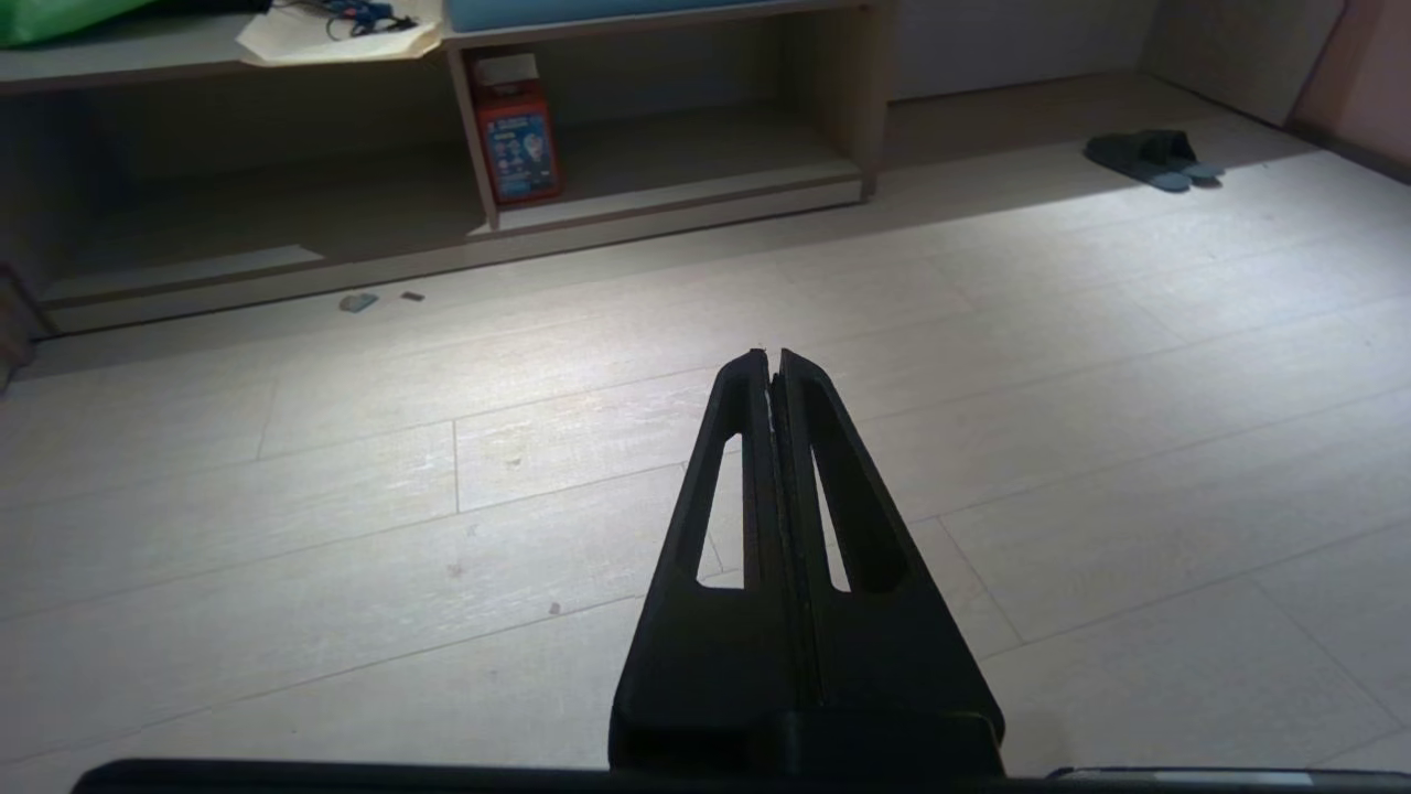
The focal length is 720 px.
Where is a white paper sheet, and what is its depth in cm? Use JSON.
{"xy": [287, 40], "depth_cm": 111.8}
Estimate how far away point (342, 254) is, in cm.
133.5
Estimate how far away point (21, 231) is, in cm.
122.2
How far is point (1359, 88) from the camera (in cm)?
167.6
